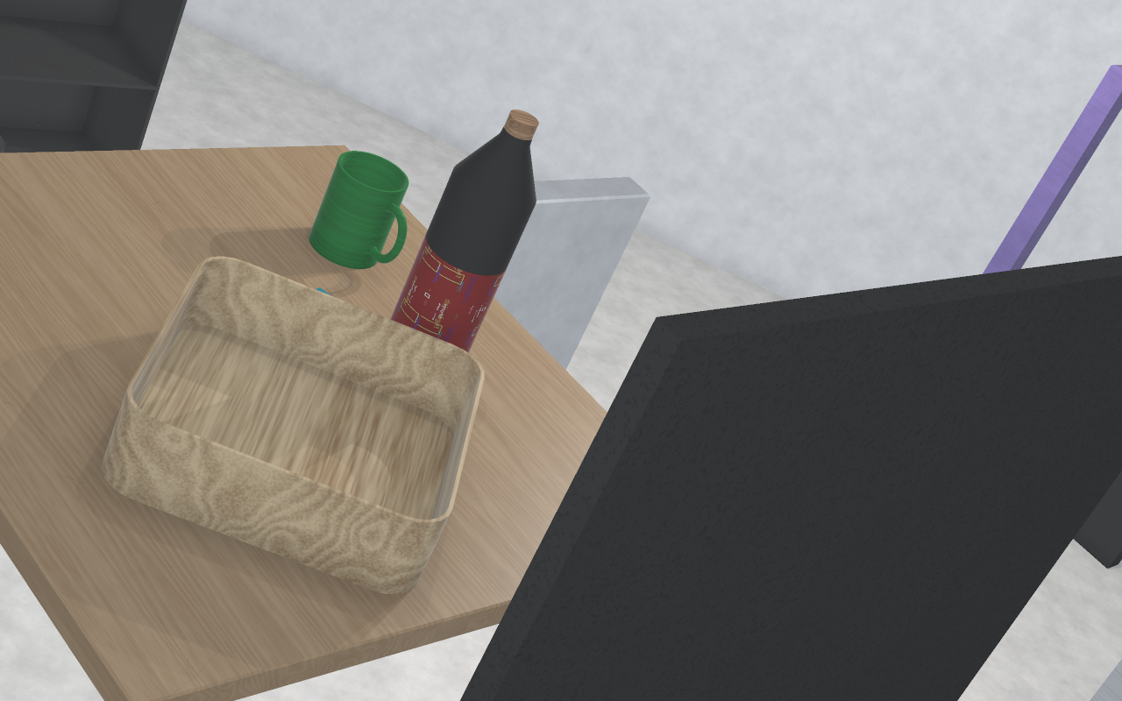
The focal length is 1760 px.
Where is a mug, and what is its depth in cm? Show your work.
Pixel: (360, 211)
Edges: (346, 266), (387, 159)
Apparent span = sqrt((387 - 346)**2 + (266 - 159)**2) = 115 px
True span ~ 13.1 cm
Depth = focal length * true span / apparent span = 1760 * 13.1 / 115 = 200.5 cm
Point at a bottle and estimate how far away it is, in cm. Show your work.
Pixel: (472, 237)
Edges: (431, 334), (526, 112)
Apparent span = sqrt((526 - 431)**2 + (334 - 112)**2) = 241 px
True span ~ 24.6 cm
Depth = focal length * true span / apparent span = 1760 * 24.6 / 241 = 179.7 cm
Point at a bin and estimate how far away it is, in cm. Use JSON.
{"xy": [301, 417], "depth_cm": 168.8}
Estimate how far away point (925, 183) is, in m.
4.348
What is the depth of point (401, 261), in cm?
201.4
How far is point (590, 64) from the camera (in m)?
4.357
